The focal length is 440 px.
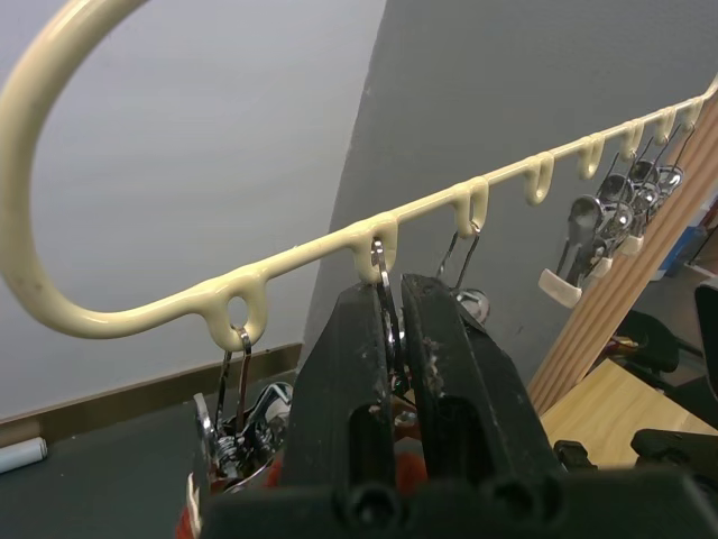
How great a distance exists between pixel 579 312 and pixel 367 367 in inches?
18.54

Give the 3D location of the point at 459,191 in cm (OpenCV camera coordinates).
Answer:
(2.6, -2.0, 11.8)

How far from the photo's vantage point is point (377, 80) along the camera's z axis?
34.12 inches

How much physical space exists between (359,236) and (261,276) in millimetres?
24

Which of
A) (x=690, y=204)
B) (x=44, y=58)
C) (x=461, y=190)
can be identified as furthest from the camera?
(x=690, y=204)

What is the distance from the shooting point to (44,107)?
77 mm

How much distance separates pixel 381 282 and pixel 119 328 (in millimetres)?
55

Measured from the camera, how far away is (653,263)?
0.418 metres

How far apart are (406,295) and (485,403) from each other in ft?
0.104

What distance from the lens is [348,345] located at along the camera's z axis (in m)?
0.075

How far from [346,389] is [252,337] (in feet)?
0.106

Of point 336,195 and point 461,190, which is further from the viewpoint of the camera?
point 336,195

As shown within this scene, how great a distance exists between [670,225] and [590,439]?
215mm

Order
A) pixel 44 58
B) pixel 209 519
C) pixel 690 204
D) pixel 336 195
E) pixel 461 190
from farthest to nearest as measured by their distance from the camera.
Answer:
pixel 336 195, pixel 690 204, pixel 461 190, pixel 44 58, pixel 209 519

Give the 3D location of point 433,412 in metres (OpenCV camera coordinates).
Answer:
(0.011, 0.022, 0.065)

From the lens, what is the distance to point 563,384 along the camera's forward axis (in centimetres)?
49.6

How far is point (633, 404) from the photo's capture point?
477 millimetres

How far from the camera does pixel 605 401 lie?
46.8 centimetres

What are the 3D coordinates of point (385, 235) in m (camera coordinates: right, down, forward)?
(0.005, -0.007, 0.103)

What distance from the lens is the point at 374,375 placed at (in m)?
0.068

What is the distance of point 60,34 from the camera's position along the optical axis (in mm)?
74

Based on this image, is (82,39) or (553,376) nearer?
(82,39)

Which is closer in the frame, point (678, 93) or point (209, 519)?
point (209, 519)
